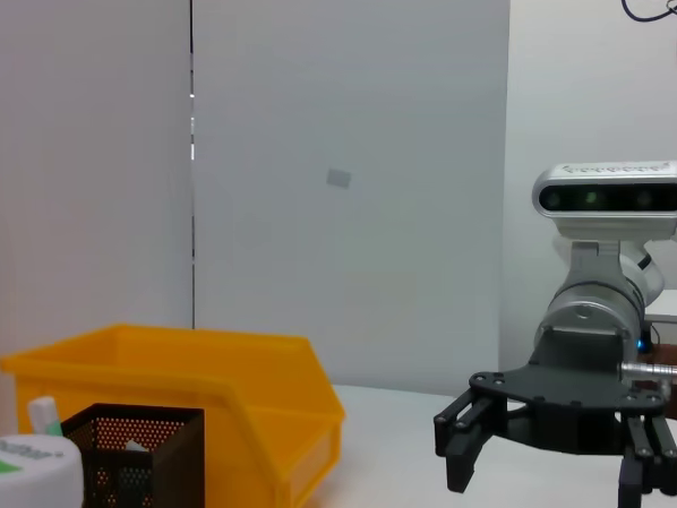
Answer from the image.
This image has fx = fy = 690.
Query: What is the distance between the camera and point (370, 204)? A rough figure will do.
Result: 0.85 meters.
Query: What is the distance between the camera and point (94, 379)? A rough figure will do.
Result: 0.46 meters.
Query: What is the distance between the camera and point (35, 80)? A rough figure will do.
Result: 0.63 meters.
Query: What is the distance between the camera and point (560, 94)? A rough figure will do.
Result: 2.55 meters.
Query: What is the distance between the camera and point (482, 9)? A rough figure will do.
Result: 0.80 meters.
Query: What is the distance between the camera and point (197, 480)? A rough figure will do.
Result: 0.40 meters.
